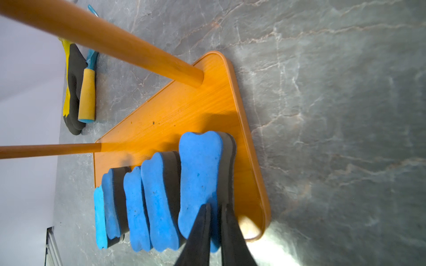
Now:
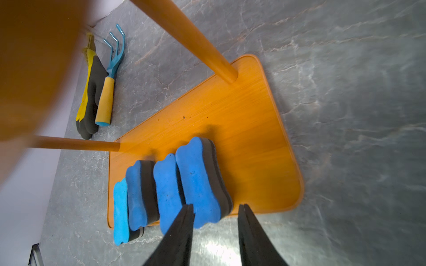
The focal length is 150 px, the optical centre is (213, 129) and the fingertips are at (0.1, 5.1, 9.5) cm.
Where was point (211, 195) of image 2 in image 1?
[170, 220]
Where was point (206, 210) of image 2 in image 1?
[167, 236]
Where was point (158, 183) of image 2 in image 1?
[127, 196]
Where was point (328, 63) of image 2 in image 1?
[317, 62]
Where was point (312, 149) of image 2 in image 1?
[290, 175]
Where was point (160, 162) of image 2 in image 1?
[129, 174]
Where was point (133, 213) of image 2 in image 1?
[109, 222]
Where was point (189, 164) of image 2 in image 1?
[152, 182]
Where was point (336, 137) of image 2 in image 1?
[320, 163]
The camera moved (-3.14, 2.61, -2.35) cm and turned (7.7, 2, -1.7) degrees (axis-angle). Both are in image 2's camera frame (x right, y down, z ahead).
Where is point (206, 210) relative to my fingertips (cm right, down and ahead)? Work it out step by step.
In image 1: (167, 236)
Lens distortion: small
Without the rotation = (167, 236) rotated by (-7.7, -2, 1.7) degrees = (152, 270)
Parallax in y = 270 - 210 = 60 px
Pixels from centre = 270 - 129 = 141 px
Depth = (focal length * move down - pixels from centre * move ahead) / parallax = (150 * 2.61 - 141 * (-2.35)) / 60 = (391.5 - (-331.35)) / 60 = 722.85 / 60 = 12.0 cm
Right of the camera ≈ -0.6 cm
Down from the camera ≈ 6.1 cm
From the fingertips = (right, down, depth) - fingertips = (-0.6, 6.1, 12.0) - (0.1, 5.1, 9.5) = (-0.7, 1.0, 2.5) cm
Would closing now pinch that exact spot? no
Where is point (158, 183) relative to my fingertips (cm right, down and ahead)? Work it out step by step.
In image 1: (127, 196)
Lens distortion: small
Without the rotation = (127, 196) rotated by (-7.7, -2, 1.7) degrees = (111, 221)
Parallax in x = 111 - 158 = -47 px
Pixels from centre = 111 - 213 = -102 px
Depth = (focal length * move right - pixels from centre * move ahead) / parallax = (150 * (-3.14) - (-102) * (-2.35)) / (-47) = (-471 - 239.7) / (-47) = -710.7 / (-47) = 15.1 cm
Right of the camera ≈ -5.6 cm
Down from the camera ≈ 5.1 cm
From the fingertips = (right, down, depth) - fingertips = (-5.6, 5.1, 15.1) - (0.1, 5.1, 9.5) = (-5.7, 0.0, 5.6) cm
Would closing now pinch that exact spot? no
